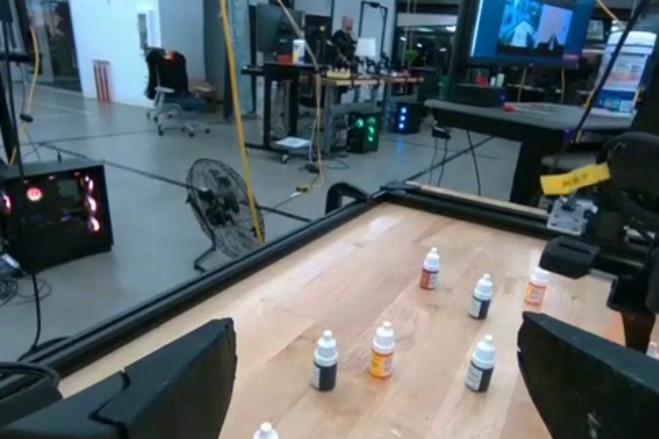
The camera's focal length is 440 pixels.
**Question:** A guess about which side of the small food coloring bottle at pixel 382,341 the tiny white-capped bottle at pixel 483,362 is on turned out incorrect. Which side was guessed, right or left?
**Answer:** left

**Question:** Which sideways error, left or right from the camera's view, does the gripper have when the tiny white-topped bottle at pixel 483,294 is the reference?
**Answer:** left

**Question:** Is it wrong to say the small food coloring bottle at pixel 382,341 isn't to the left of the tiny white-topped bottle at pixel 483,294?
**Answer:** yes

